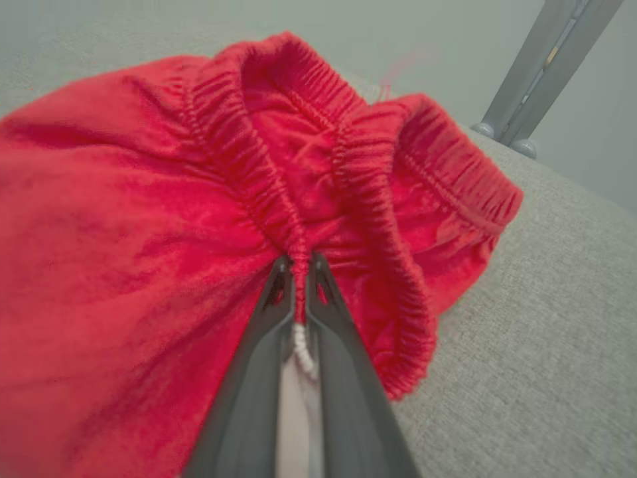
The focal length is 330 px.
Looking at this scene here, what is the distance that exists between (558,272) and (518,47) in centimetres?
42.2

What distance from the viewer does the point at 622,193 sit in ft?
1.56

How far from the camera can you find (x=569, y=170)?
1.660ft

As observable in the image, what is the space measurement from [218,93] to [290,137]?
0.03 m

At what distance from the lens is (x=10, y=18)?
1.009ft

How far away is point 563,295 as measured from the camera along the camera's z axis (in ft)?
0.54

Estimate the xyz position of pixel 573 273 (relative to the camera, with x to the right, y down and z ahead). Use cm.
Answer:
(12.9, 1.7, 17.5)

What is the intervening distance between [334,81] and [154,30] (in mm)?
297

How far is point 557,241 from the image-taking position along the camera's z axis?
18.9 centimetres

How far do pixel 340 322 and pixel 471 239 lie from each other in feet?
0.23

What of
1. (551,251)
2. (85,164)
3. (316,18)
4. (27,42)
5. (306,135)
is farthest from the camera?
(316,18)

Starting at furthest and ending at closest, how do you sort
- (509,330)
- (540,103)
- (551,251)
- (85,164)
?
(540,103) > (551,251) > (509,330) > (85,164)

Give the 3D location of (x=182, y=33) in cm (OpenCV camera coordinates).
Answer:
(-13.5, -20.5, 31.0)

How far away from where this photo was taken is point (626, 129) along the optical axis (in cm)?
43.7

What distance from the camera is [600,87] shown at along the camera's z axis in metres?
0.43

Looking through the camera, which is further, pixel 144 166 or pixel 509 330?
pixel 509 330

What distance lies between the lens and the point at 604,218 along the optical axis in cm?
22.0

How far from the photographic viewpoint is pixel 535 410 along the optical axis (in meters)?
0.12

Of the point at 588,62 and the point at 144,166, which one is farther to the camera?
the point at 588,62

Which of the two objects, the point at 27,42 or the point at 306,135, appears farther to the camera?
the point at 27,42

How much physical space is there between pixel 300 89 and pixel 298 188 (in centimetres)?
3.7

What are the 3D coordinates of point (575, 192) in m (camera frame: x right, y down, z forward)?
(0.178, -0.032, 0.238)

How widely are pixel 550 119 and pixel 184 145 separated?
557 millimetres
